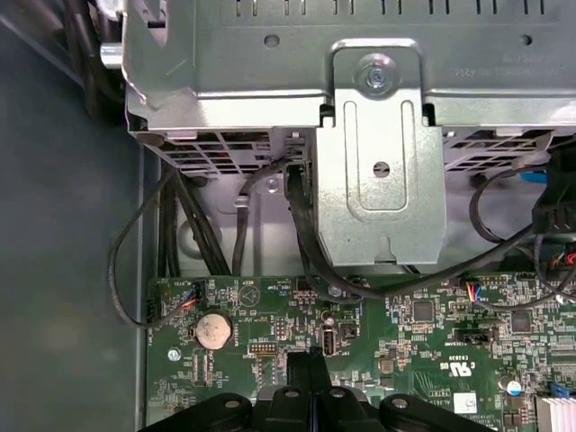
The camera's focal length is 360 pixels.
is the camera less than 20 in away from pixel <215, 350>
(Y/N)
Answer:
Y
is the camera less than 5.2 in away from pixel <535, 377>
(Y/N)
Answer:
N
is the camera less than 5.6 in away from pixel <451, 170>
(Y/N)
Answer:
N
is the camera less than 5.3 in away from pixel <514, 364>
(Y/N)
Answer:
N
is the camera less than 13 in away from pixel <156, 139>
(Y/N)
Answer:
Y
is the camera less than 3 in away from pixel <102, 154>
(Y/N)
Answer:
N
